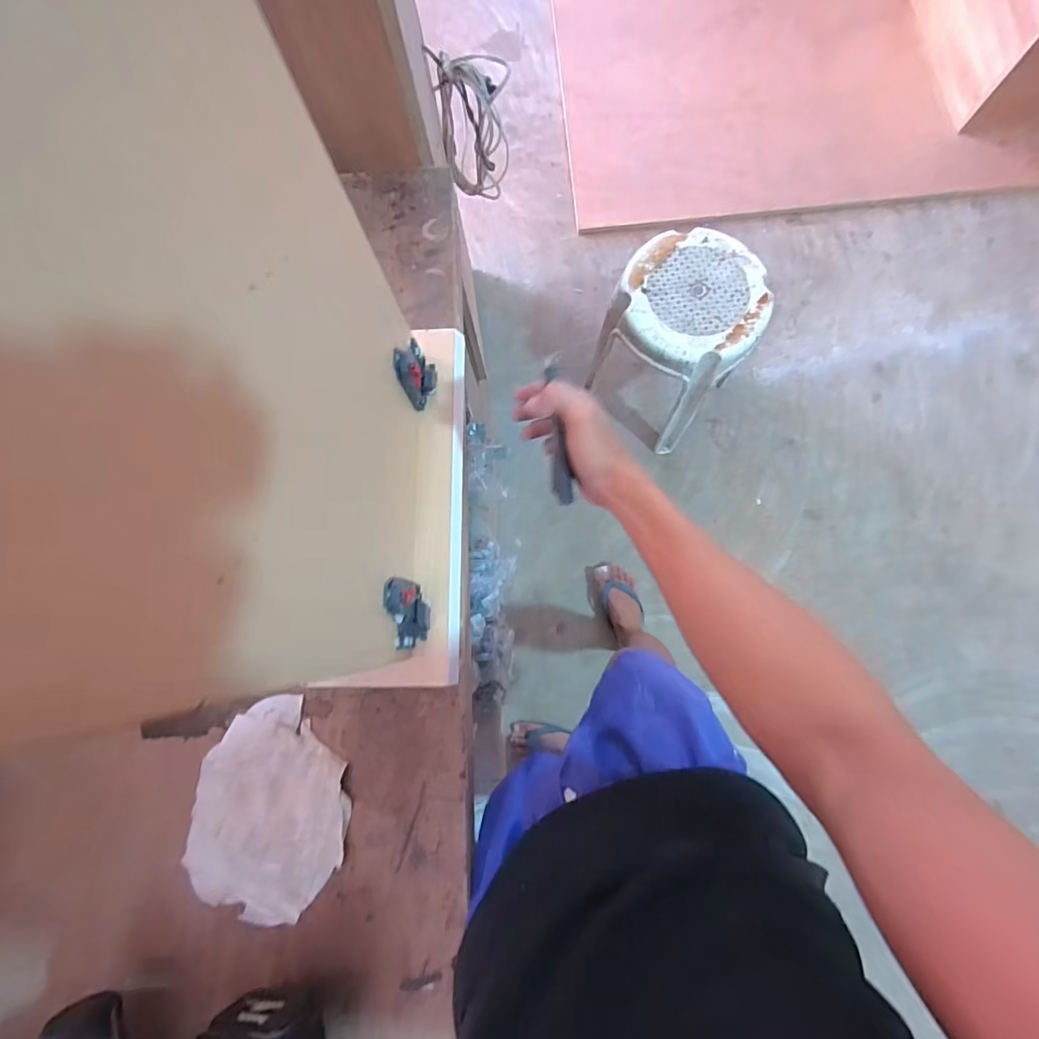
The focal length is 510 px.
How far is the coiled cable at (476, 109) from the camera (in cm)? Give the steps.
Edge pixels: (470, 53), (468, 196)
Physical span ≈ 29.6 cm
Span in pixels = √((470 - 468)² + (196 - 53)²) = 143 px
Depth = focal length × physical span / span in pixels = 510 × 29.6 / 143 = 105.6 cm
